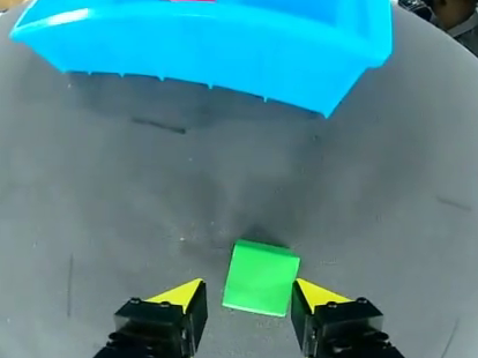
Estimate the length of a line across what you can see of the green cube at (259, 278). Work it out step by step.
Actual size: about 2.8 cm
Endpoints: (229, 271), (292, 286)
Size in pixels = sqrt((292 - 229)^2 + (286 - 271)^2) = 65 px
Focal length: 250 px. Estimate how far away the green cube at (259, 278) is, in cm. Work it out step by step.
Distance from the camera = focal length * actual size / size in pixels = 250 * 2.8 / 65 = 10.8 cm
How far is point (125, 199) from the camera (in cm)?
12.8
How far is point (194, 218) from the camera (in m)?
0.128
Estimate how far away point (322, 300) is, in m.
0.085
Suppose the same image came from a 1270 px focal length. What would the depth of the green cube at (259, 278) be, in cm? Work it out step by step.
Distance from the camera = focal length * actual size / size in pixels = 1270 * 2.8 / 65 = 54.7 cm
